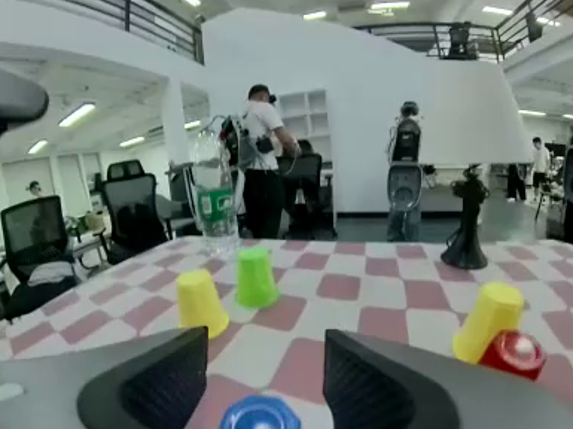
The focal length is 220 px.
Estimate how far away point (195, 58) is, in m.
3.15
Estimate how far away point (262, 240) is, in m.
0.61
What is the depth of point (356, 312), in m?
0.29
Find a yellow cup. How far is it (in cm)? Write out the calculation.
Position in the image: (200, 306)
Endpoints: (178, 307), (221, 302)
Size in pixels = √((221 − 178)² + (307 − 302)²) = 43 px
Physical size ≈ 5.5 cm
Depth = focal length × physical size / size in pixels = 220 × 5.5 / 43 = 28.1 cm
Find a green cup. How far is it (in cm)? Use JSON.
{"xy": [256, 279], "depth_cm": 31.8}
